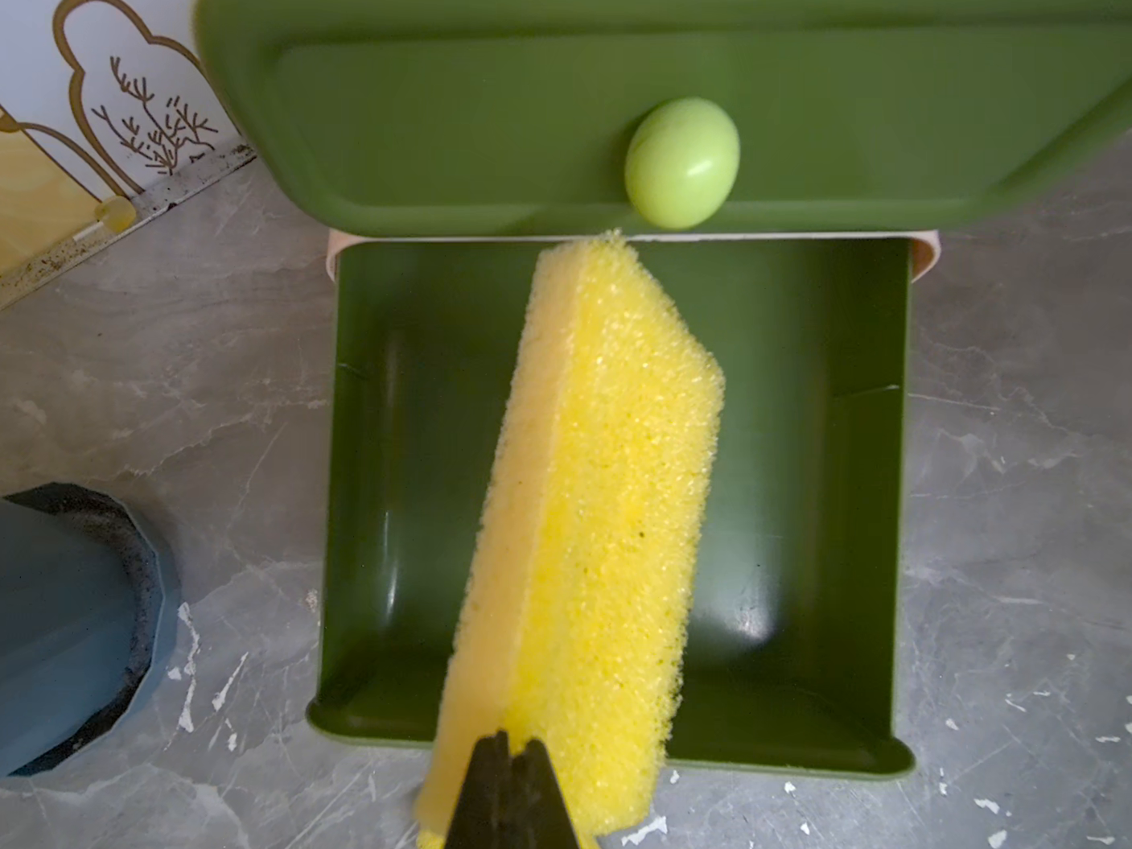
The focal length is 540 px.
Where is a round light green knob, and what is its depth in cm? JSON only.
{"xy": [681, 161], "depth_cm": 11.2}
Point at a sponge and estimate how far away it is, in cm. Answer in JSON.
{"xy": [621, 372], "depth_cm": 12.0}
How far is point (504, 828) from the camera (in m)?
0.072
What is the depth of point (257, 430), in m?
0.312
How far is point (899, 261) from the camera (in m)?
0.181
